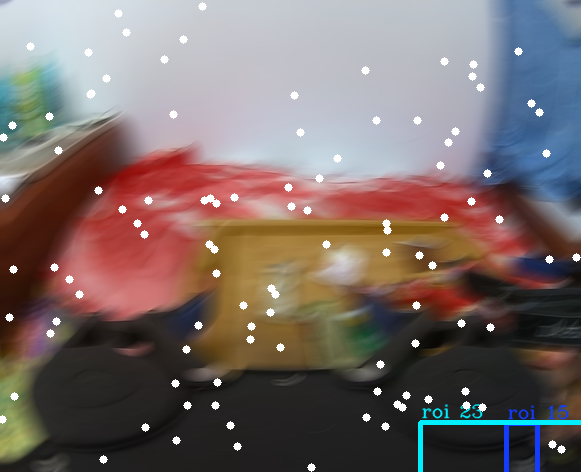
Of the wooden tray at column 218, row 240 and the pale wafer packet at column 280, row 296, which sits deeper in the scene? The wooden tray is farther.
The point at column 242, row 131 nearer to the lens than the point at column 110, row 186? no
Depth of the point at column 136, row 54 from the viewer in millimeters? 420 mm from the camera.
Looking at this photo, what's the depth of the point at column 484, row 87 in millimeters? Roughly 482 mm.
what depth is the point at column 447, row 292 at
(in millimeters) It's 236 mm away.
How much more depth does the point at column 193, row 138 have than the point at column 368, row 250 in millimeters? Around 235 mm deeper.
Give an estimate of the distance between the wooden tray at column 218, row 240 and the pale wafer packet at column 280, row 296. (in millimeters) Just about 100 mm.
